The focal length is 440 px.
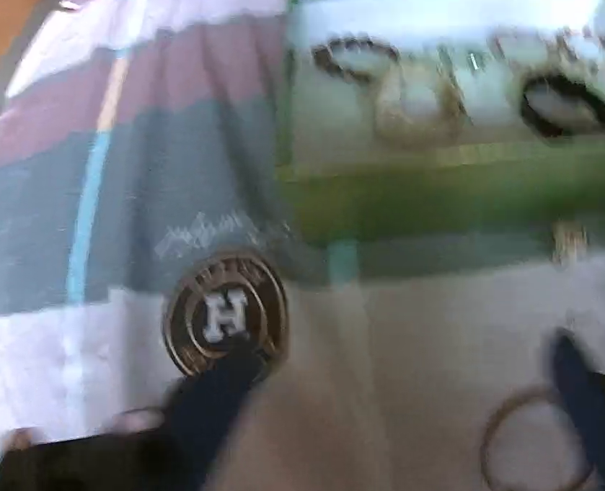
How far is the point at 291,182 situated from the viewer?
0.20 meters

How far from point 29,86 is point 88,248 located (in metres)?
0.28

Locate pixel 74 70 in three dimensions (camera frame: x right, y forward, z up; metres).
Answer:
(-0.252, 0.402, 0.174)

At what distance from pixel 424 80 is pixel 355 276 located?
14.7cm

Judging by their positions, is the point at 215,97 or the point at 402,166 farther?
the point at 215,97

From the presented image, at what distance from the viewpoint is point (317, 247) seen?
0.831 feet

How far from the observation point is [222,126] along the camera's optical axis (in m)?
0.31

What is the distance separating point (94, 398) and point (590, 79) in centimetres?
41.4

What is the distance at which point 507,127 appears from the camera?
0.27 m

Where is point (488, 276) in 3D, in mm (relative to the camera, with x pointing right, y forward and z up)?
(100, 226, -18)

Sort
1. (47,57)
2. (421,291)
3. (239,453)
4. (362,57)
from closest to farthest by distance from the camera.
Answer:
1. (239,453)
2. (421,291)
3. (362,57)
4. (47,57)

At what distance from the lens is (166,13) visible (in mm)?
415

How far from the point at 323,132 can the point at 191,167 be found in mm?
95

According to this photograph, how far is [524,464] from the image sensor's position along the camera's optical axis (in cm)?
17.8

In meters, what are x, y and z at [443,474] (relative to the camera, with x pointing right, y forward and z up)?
(0.062, 0.186, -0.112)

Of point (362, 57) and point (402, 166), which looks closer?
point (402, 166)

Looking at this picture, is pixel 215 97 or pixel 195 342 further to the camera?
pixel 215 97

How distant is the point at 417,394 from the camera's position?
0.21m

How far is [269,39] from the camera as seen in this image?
0.35m

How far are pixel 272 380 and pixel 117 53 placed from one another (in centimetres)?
35.8

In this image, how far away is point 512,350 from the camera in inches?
8.08

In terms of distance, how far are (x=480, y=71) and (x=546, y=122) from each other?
0.07 metres

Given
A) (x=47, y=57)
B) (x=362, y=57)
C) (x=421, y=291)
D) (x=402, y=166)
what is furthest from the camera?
(x=47, y=57)
